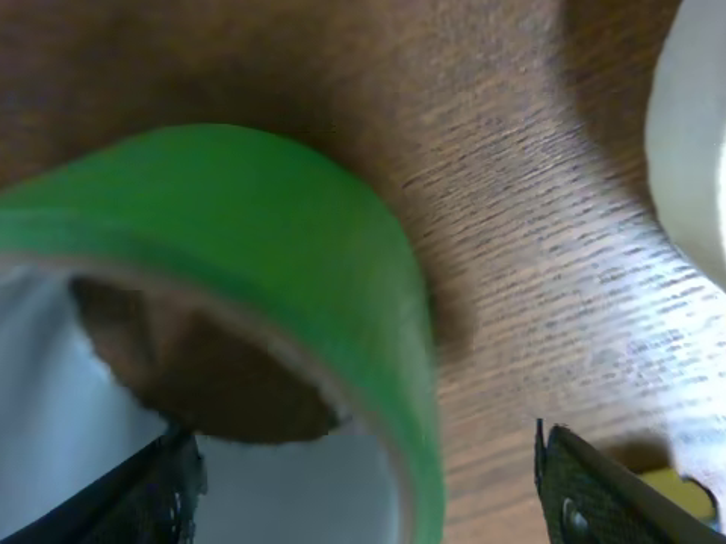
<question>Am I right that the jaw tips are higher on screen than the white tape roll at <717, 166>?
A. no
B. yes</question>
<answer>A</answer>
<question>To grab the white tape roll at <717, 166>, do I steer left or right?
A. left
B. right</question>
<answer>B</answer>
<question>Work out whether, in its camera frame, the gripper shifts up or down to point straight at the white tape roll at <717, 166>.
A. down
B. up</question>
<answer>B</answer>
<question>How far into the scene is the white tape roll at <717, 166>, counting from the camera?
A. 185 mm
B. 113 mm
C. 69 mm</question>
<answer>C</answer>
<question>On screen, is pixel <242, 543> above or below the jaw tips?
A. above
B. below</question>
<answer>B</answer>
